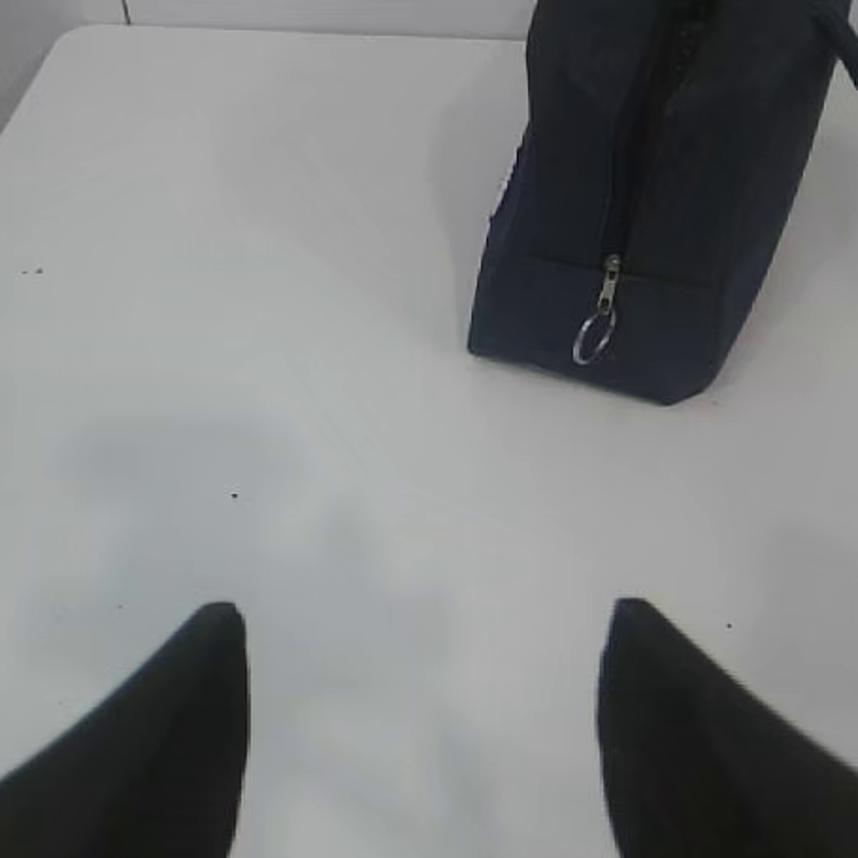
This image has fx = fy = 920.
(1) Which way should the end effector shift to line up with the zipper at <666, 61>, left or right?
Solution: right
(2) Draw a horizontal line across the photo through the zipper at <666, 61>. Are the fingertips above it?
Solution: no
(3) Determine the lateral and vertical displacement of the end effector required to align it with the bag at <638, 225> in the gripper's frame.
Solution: 8.1 centimetres to the right, 2.1 centimetres up
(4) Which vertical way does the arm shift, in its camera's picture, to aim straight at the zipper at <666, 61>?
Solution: up
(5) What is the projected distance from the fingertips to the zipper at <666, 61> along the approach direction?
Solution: 23.7 centimetres
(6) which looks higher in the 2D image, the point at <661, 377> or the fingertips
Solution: the point at <661, 377>
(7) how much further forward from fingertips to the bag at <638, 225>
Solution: 24.4 centimetres
